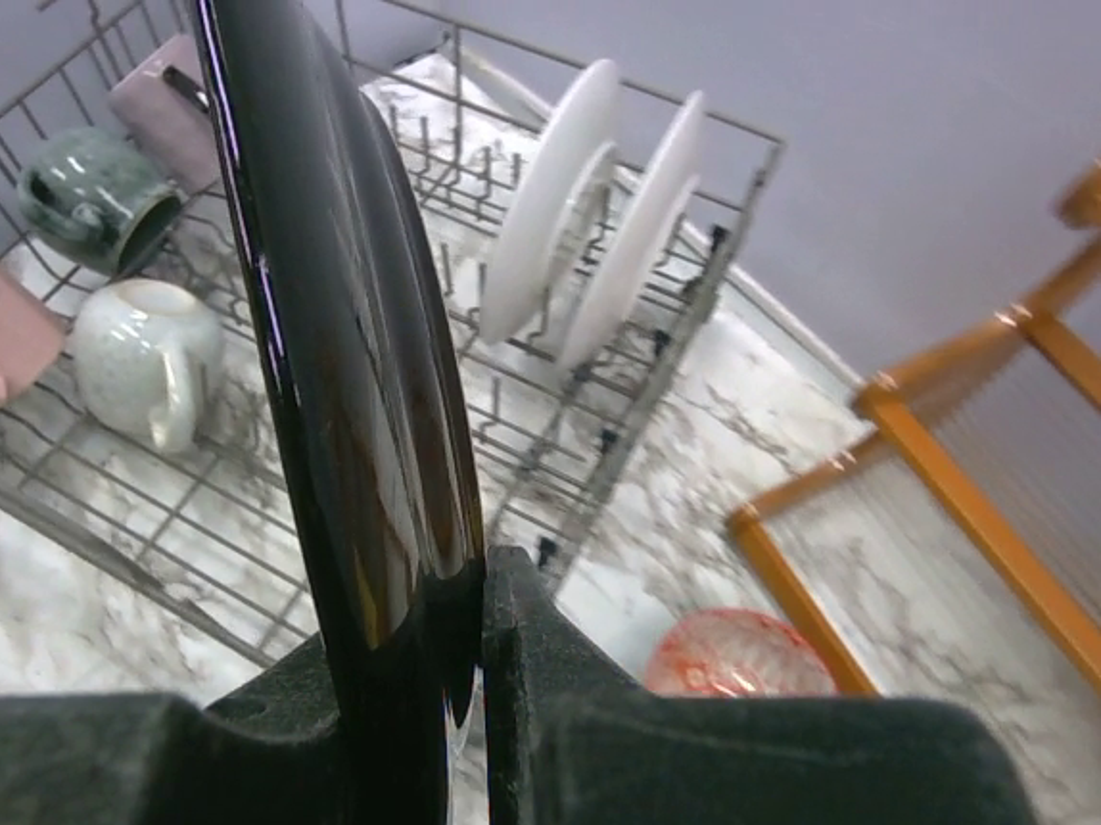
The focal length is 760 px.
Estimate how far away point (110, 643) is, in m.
0.51
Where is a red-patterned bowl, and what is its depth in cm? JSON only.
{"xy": [724, 651], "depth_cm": 48.9}
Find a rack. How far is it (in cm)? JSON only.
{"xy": [194, 528], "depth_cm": 54.6}
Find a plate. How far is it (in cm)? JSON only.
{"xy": [549, 221], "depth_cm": 45.6}
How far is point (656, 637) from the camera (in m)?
0.52
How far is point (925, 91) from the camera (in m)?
0.46
